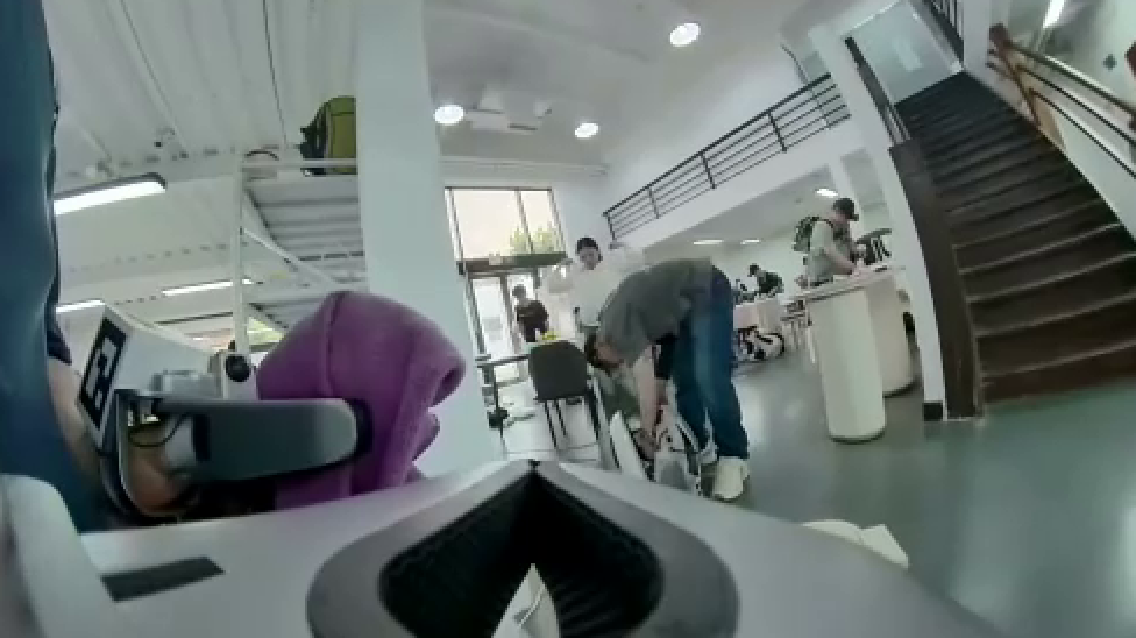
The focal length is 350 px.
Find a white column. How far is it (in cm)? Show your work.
Pixel: (403, 217)
Opposite edges: (364, 239), (448, 224)
Size in pixels = sqrt((448 - 364)**2 + (239 - 224)**2) = 85 px
Actual size ~ 25.6 cm
Depth = focal length * actual size / size in pixels = 350 * 25.6 / 85 = 105.4 cm
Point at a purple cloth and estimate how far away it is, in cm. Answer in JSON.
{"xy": [368, 350], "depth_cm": 14.4}
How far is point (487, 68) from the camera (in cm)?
515.1
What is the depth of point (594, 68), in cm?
559.6
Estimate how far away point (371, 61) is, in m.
1.040
